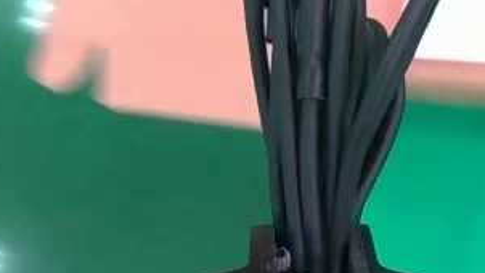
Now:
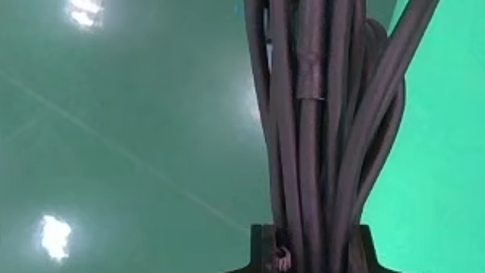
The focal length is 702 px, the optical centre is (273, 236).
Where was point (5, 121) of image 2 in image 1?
out of view
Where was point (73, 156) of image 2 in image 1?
out of view
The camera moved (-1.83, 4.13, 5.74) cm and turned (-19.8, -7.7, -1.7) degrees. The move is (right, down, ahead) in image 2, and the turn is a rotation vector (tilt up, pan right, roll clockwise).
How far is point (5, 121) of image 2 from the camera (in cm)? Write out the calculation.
Same point in image 1: out of view, so can't triangulate
Depth by eye ≈ 64.9 cm
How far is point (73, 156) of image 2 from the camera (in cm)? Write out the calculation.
Same point in image 1: out of view, so can't triangulate
Depth by eye ≈ 59.6 cm
